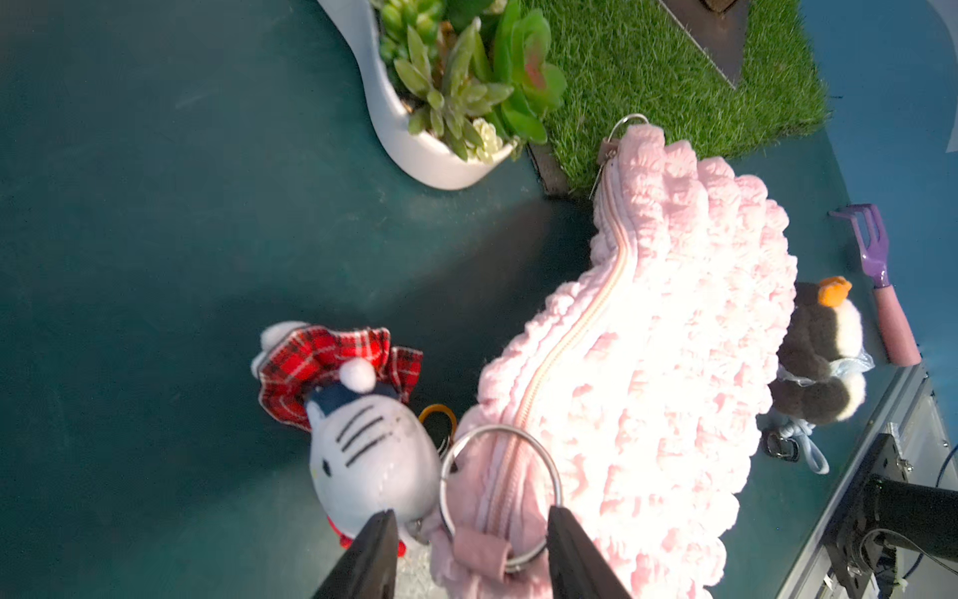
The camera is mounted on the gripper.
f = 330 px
The tartan cloth ribbon: how do the jaws need to move on all three axes to get there?
1. right 0.061 meters / down 0.021 meters / forward 0.037 meters
2. left 0.061 meters / down 0.021 meters / forward 0.037 meters
3. right 0.061 meters / up 0.021 meters / forward 0.037 meters
4. left 0.061 meters / up 0.021 meters / forward 0.037 meters
-> 4. left 0.061 meters / up 0.021 meters / forward 0.037 meters
